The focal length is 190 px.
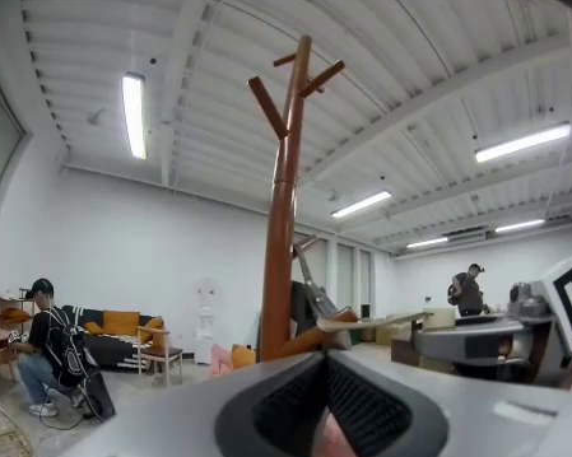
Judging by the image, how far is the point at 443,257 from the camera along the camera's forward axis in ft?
12.538

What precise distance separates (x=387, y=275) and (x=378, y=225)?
1.400m

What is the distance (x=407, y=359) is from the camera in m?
1.062

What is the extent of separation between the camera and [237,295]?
314.5 cm

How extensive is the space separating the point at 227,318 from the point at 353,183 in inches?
118.66

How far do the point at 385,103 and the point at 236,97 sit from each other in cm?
144.2

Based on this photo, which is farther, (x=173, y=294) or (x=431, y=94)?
(x=173, y=294)

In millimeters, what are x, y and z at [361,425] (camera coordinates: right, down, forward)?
(29, 83, 51)

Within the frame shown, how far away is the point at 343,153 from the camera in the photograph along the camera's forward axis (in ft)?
7.207

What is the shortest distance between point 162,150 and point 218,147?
2.435 ft

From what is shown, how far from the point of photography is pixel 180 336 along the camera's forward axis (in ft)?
8.315

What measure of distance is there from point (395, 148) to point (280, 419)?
2.683m

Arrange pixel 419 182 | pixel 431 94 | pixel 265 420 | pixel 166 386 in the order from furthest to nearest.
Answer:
pixel 419 182, pixel 166 386, pixel 431 94, pixel 265 420

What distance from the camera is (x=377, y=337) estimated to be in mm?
3312

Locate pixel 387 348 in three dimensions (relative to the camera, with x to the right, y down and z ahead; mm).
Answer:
(1972, 2345, 2967)

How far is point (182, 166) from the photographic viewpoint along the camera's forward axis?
2.880 metres

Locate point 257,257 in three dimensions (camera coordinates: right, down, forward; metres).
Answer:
(-0.526, 0.535, 3.551)

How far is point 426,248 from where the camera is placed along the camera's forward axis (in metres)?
4.063

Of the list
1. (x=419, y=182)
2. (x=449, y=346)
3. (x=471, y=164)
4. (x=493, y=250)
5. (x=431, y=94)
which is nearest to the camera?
(x=449, y=346)

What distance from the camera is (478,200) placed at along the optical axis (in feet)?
8.396

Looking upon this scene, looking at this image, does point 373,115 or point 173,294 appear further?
point 173,294

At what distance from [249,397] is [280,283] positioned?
0.158 metres

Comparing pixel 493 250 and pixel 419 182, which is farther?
pixel 493 250
